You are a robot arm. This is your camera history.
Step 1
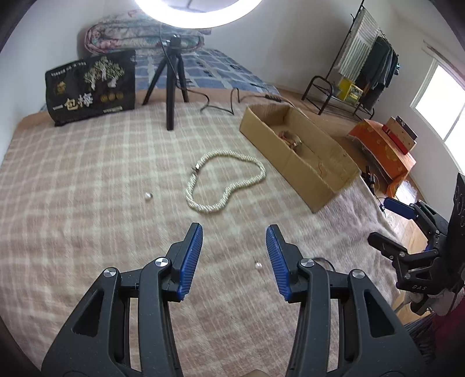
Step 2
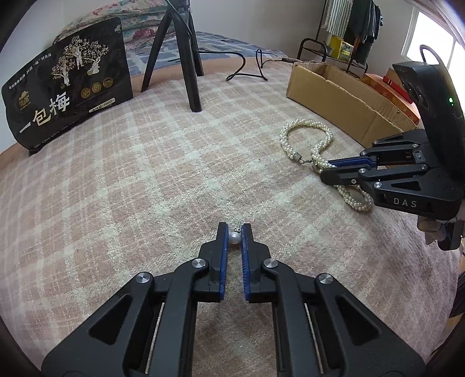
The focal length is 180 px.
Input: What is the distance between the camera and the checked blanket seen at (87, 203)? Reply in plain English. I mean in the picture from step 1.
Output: I'd say 7.5 inches.
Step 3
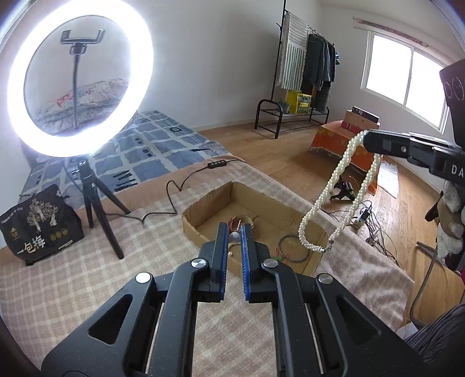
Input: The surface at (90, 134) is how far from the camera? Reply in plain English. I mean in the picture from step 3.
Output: It's roughly 8.1 inches from the lens.
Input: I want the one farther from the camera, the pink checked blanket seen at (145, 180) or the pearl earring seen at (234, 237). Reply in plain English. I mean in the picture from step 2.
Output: The farther one is the pink checked blanket.
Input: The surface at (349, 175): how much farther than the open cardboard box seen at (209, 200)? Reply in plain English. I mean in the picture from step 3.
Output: Close to 38.2 inches.
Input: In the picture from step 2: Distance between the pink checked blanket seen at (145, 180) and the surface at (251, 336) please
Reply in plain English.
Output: Close to 5.8 inches.
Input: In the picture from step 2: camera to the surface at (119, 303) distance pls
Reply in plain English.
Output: Roughly 1.9 inches from the viewpoint.
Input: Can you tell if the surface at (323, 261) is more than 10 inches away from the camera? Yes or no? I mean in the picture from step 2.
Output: no
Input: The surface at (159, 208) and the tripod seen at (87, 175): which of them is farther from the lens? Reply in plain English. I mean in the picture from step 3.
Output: The surface at (159, 208) is farther.
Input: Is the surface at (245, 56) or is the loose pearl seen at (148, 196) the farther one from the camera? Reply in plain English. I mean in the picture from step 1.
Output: The surface at (245, 56), it's more distant.
